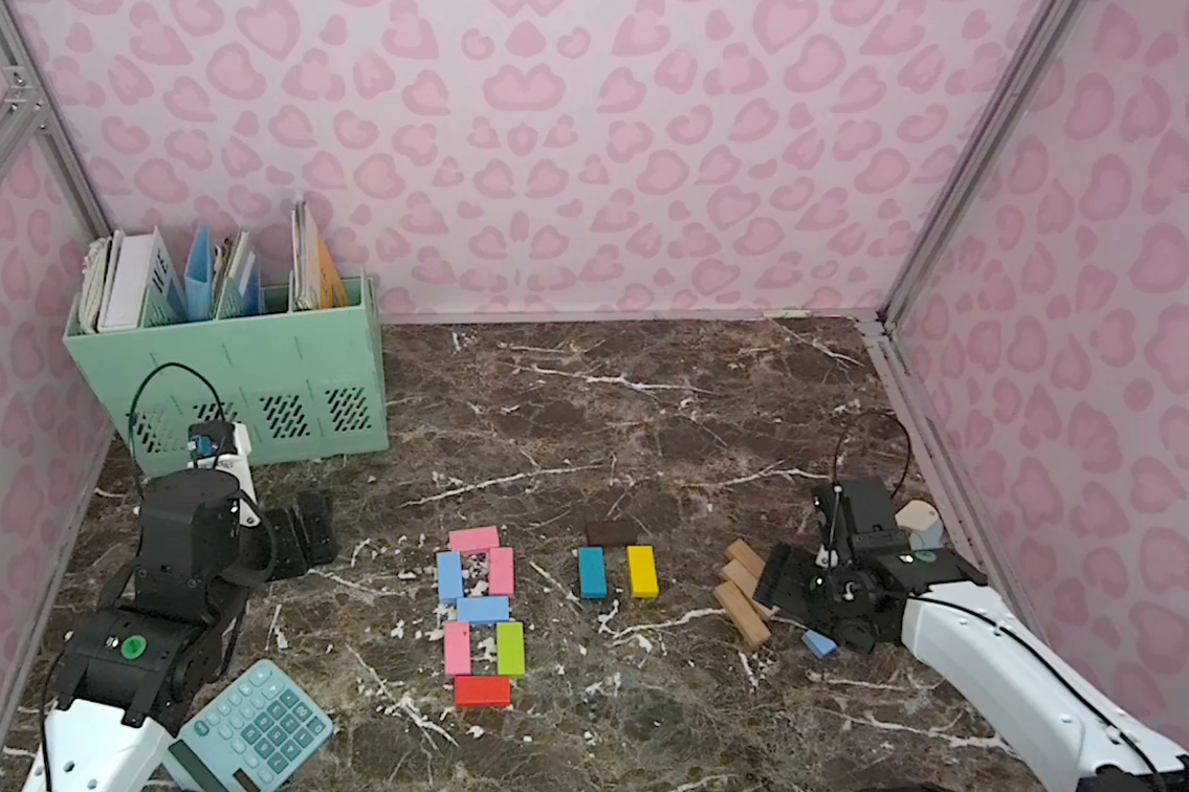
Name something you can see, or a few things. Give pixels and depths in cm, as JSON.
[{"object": "red block", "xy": [476, 690], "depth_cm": 86.7}, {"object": "teal calculator", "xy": [251, 739], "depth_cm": 82.0}, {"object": "dark brown block", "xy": [600, 531], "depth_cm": 99.3}, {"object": "green block", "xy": [510, 638], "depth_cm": 90.3}, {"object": "mint green file organizer", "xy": [306, 381], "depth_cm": 95.4}]
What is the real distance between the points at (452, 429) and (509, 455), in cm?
9.2
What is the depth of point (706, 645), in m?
0.903
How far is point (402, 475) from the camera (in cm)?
106.1
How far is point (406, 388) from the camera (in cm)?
115.8
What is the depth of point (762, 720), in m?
0.850
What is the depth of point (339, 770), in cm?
82.0
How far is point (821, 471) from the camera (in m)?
1.058
